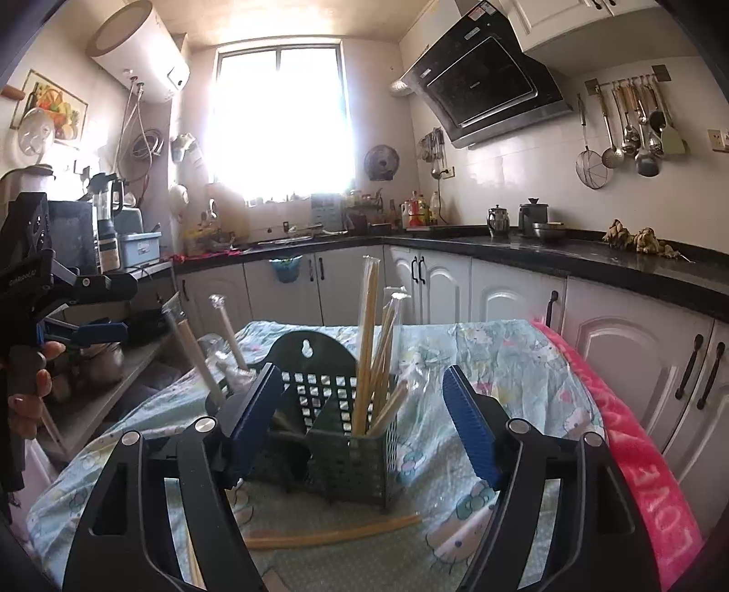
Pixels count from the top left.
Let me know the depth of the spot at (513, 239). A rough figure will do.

It's 92 cm away.

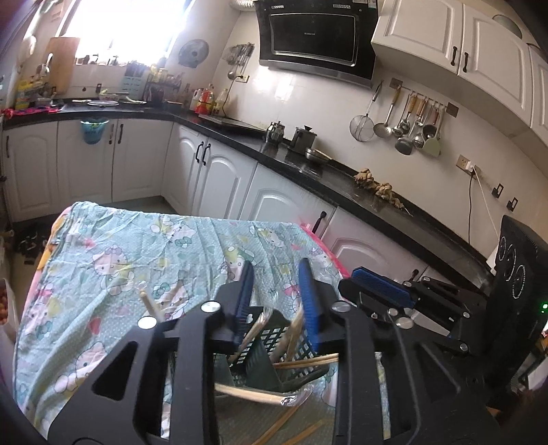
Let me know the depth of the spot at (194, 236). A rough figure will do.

It's 50 cm away.

